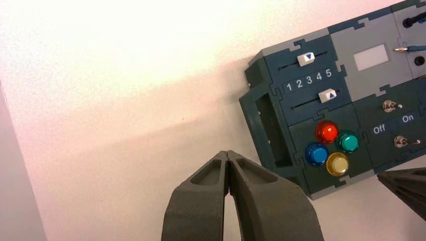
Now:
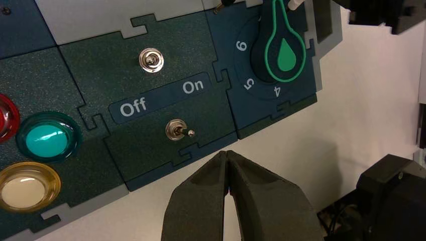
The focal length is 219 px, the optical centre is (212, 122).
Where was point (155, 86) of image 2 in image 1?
[389, 118]
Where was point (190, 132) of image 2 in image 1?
[410, 142]
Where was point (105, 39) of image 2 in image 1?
[369, 98]
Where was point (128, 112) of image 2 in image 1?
[377, 131]
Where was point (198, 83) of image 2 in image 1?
[410, 116]
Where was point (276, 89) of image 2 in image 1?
out of view
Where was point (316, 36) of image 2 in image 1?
out of view
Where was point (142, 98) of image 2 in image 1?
[383, 124]
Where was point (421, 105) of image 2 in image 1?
out of view
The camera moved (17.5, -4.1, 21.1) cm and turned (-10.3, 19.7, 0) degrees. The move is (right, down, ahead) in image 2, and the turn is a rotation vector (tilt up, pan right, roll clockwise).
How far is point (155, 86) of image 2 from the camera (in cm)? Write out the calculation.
Match in image 1: (389, 118)
Lens distortion: small
Without the rotation = (389, 118) rotated by (10.3, -19.7, 0) degrees = (290, 82)
Shift in x = 290 - 155 = 135 px
Pixels from centre = 290 - 212 = 78 px
Depth = (focal length · move right - pixels from centre · move ahead) / shift = (219 · 17.5 - 78 · 21.1) / 135 = (3832.5 - 1645.8) / 135 = 2186.7 / 135 = 16.2 cm
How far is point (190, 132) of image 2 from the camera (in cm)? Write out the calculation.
Match in image 1: (410, 142)
Lens distortion: small
Without the rotation = (410, 142) rotated by (10.3, -19.7, 0) degrees = (302, 102)
Shift in x = 302 - 190 = 112 px
Pixels from centre = 302 - 212 = 90 px
Depth = (focal length · move right - pixels from centre · move ahead) / shift = (219 · 17.5 - 90 · 21.1) / 112 = (3832.5 - 1899) / 112 = 1933.5 / 112 = 17.3 cm
